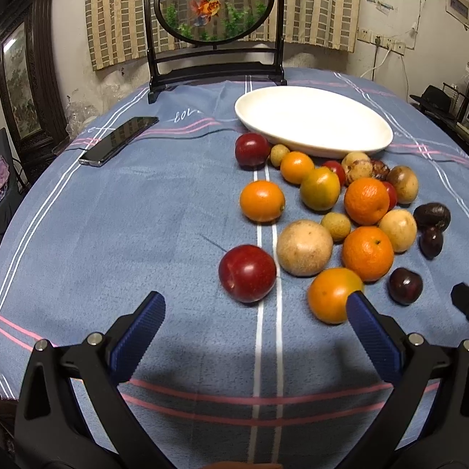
**Question:** If the big red plum near (247, 272) tows the black phone behind it, which way is the pair heading in the image, right or left?
**Answer:** right

**Question:** Of the orange-yellow citrus or the big red plum near (247, 272), which would a right-moving sweep hit last?
**Answer:** the orange-yellow citrus

**Question:** Which direction, left or right, would a camera pan that heads away from the orange-yellow citrus?
**Answer:** left

**Question:** Would cropping away the right half of the photo leave the black phone in it?
**Answer:** yes

**Question:** Starting at the camera, which would the arm touch after the shorter straight move, the big red plum near (247, 272) or the black phone?
**Answer:** the big red plum

